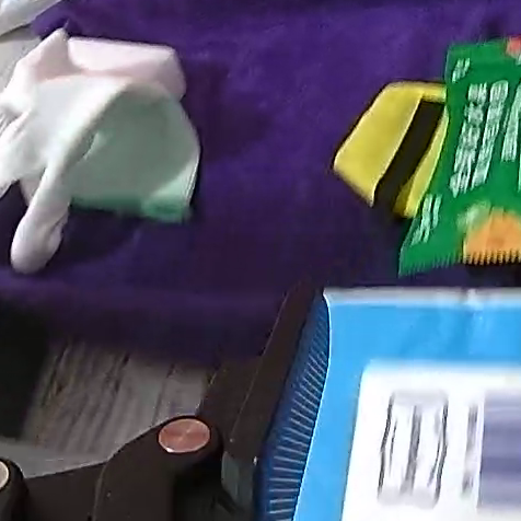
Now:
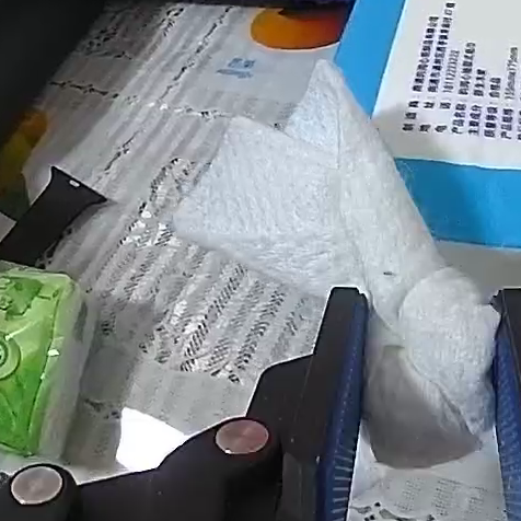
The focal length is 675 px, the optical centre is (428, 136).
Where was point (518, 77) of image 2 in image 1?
out of view
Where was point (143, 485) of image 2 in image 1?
on the gripper
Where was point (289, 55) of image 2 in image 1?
hidden
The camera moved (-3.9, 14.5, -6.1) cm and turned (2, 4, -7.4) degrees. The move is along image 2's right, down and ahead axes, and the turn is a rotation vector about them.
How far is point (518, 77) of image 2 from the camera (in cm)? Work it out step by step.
Match in image 1: out of view, so can't triangulate
Estimated depth ≈ 17.3 cm
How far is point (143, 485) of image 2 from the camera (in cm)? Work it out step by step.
Match in image 1: it moves with the camera, so can't triangulate
Estimated depth ≈ 7.0 cm
